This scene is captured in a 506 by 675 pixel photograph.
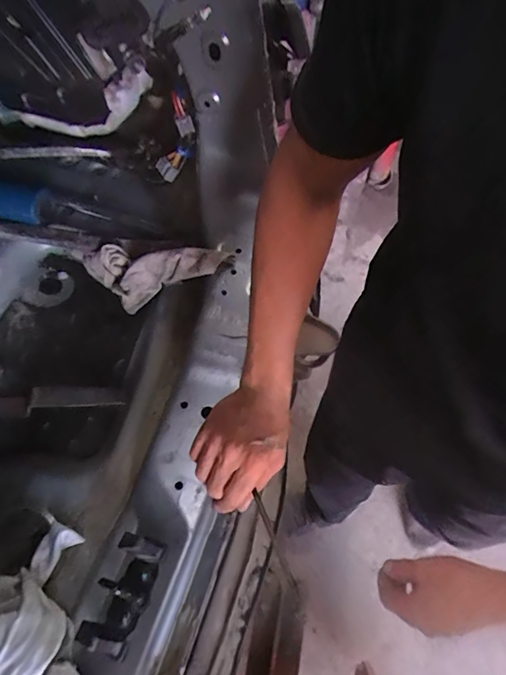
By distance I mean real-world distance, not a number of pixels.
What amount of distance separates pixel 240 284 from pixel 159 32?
0.356 metres

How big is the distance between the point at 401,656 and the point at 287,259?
113.0cm

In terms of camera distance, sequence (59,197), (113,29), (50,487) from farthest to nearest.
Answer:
1. (59,197)
2. (113,29)
3. (50,487)

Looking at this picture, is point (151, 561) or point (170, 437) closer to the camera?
point (151, 561)

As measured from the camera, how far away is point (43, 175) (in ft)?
2.512

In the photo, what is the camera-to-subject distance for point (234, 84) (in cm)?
61.6

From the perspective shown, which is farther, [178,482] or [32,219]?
[32,219]

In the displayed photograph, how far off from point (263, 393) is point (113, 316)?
325 mm

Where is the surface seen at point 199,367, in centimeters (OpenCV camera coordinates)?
(-6.5, 3.7, 53.8)

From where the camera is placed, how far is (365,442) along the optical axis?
1.857 feet

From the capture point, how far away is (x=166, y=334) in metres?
0.626

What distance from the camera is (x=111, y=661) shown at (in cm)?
39.9

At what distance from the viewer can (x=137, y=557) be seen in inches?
17.45

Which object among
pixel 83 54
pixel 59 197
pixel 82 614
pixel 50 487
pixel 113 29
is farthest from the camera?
pixel 59 197

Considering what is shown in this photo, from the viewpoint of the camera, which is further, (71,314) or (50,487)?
(71,314)

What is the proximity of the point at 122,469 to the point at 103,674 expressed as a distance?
0.191 metres

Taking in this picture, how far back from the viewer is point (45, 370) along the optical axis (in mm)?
610

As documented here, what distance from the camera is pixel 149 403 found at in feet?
1.819

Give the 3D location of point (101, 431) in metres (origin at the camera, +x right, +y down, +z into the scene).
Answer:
(-0.189, 0.117, 0.545)

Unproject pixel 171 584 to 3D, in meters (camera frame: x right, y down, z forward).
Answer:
(-0.080, 0.242, 0.429)

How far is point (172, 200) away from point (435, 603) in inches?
27.35

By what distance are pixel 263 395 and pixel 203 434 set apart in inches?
2.95

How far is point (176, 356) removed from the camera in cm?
59.9
